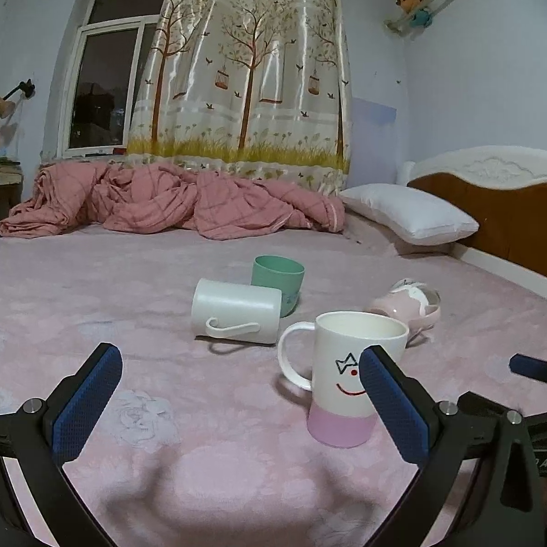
> Would someone be mistaken to describe the plain white mug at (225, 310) as smaller than the white pillow at (421, 217)?
No.
> A snug case is made for the white pillow at (421, 217) and another for the plain white mug. Which case should the gripper reach for to store the white pillow at (421, 217), the smaller box or the bigger box?
The bigger box.
> To reach the white pillow at (421, 217) from the image centre, should the gripper move towards or away from the image's left edge?
Away from.
